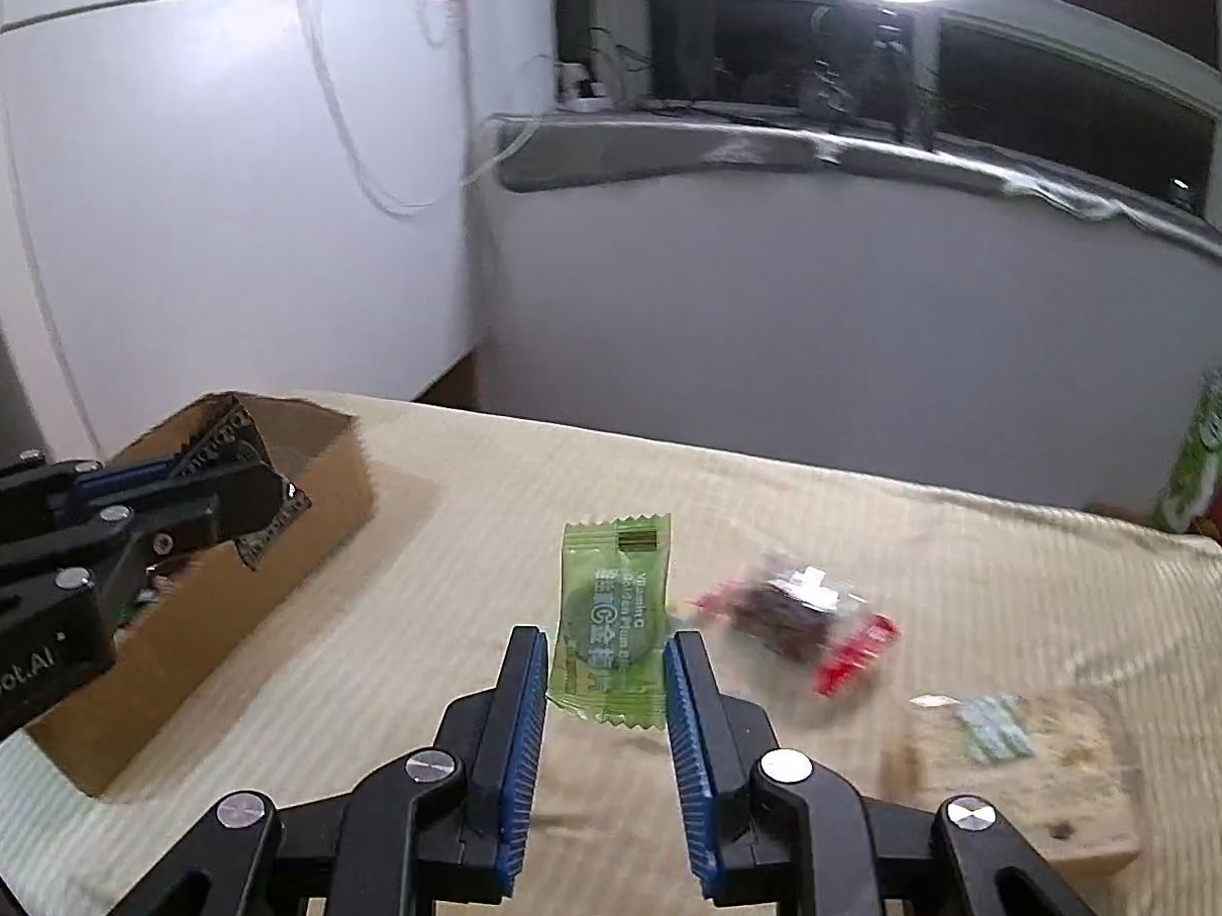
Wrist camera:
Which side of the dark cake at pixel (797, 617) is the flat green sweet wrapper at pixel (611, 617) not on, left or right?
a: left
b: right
b
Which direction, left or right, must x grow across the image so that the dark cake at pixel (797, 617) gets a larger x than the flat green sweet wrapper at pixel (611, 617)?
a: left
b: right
b
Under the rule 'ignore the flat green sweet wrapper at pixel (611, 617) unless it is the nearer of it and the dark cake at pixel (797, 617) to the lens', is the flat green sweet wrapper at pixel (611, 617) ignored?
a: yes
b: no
b
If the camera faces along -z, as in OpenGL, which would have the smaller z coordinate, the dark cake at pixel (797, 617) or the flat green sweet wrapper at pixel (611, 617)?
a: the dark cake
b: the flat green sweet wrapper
a
